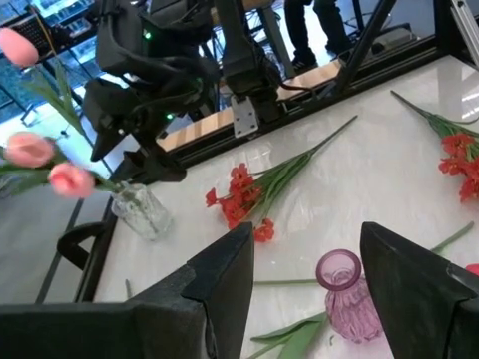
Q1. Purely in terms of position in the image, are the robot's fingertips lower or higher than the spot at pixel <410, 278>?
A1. higher

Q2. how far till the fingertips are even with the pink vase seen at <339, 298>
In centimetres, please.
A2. 13.2 centimetres

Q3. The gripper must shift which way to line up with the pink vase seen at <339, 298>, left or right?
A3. right

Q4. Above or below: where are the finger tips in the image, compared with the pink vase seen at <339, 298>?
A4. above

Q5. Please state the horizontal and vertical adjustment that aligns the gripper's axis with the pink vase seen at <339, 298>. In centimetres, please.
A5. right 4.3 centimetres; down 13.5 centimetres

